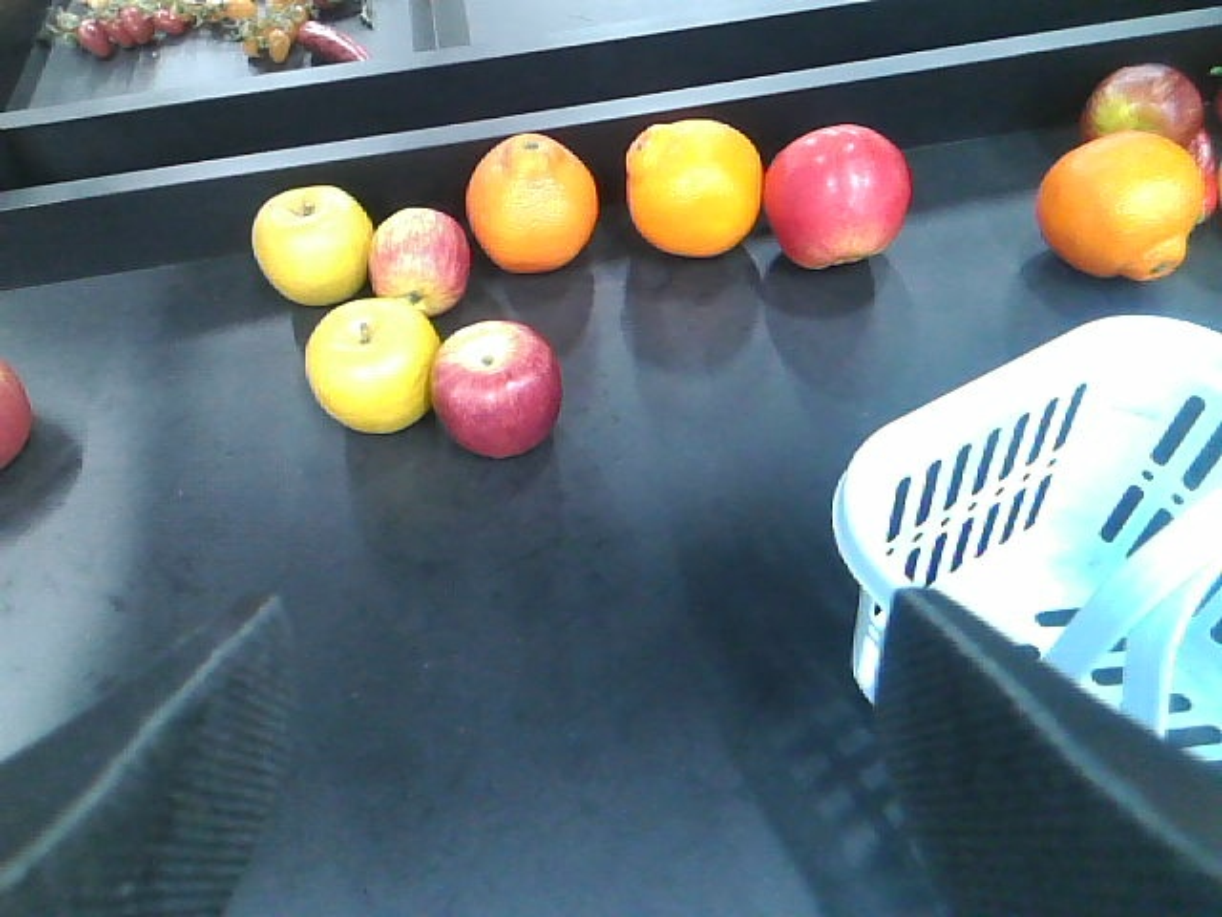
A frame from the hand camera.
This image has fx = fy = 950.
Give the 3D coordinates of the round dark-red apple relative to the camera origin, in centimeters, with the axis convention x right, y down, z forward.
(-4.7, -1.9, 52.9)
